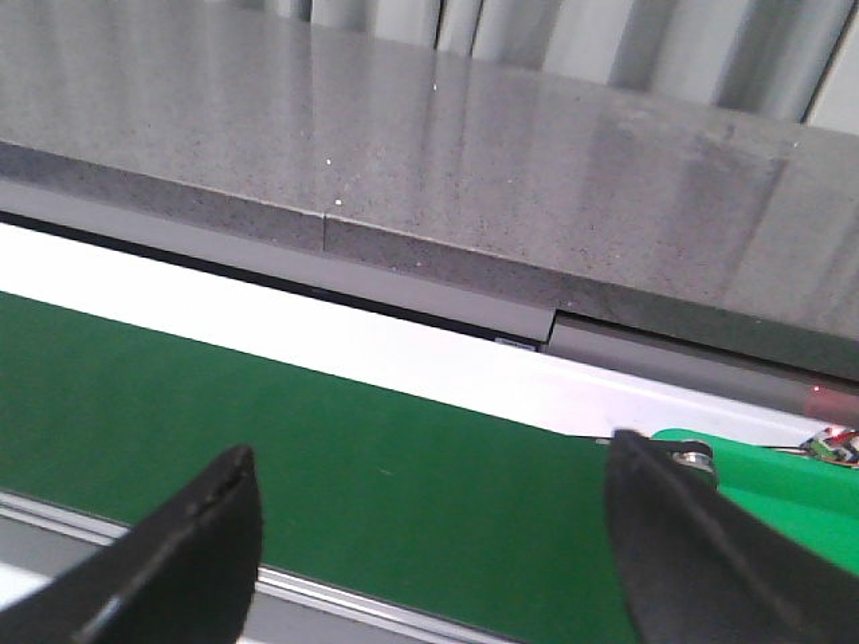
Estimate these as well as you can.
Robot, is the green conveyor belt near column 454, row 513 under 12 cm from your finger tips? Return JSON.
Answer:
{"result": false}
